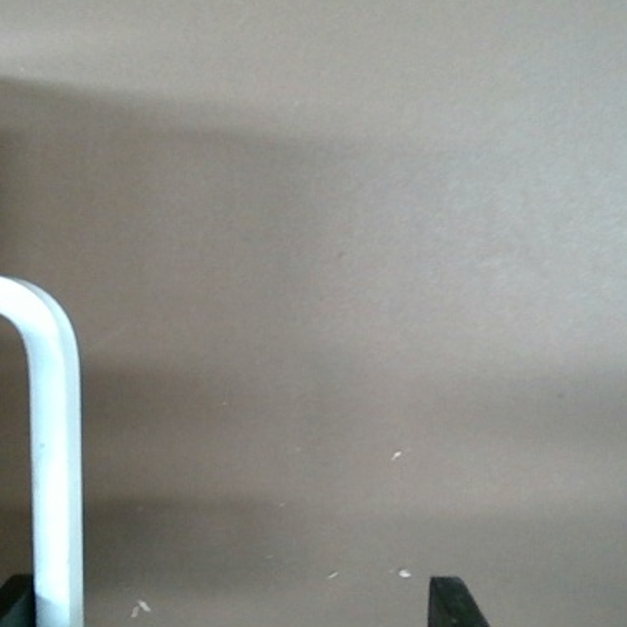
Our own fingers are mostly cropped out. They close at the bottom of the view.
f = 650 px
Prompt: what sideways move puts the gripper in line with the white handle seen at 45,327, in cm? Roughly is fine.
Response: Left 4cm

